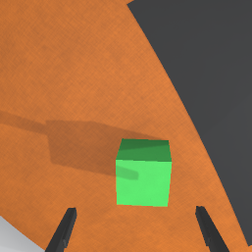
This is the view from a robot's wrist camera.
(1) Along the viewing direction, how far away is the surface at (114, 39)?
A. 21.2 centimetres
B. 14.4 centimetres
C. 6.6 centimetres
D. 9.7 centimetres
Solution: A
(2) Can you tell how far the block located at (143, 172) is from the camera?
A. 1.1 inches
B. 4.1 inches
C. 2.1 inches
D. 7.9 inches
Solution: D
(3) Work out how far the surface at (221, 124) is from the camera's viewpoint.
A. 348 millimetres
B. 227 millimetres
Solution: B
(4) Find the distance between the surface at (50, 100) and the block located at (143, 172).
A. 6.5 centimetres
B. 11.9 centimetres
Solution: B
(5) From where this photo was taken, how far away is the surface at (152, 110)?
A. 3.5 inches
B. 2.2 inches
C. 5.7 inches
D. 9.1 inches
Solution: D
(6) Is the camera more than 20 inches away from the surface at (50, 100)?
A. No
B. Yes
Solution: A
